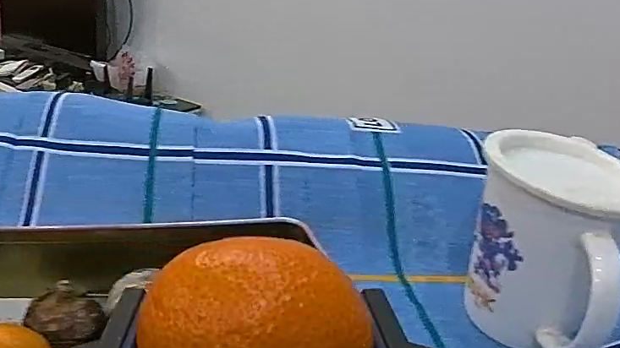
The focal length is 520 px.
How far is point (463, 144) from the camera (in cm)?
35.8
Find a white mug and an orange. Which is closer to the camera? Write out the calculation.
White mug: pixel (561, 205), depth ≈ 20.4 cm
Orange: pixel (250, 327), depth ≈ 8.6 cm
Compare the depths: 8.6 < 20.4
Closer: orange
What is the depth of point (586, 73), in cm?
93.1
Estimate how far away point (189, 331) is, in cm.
8.7
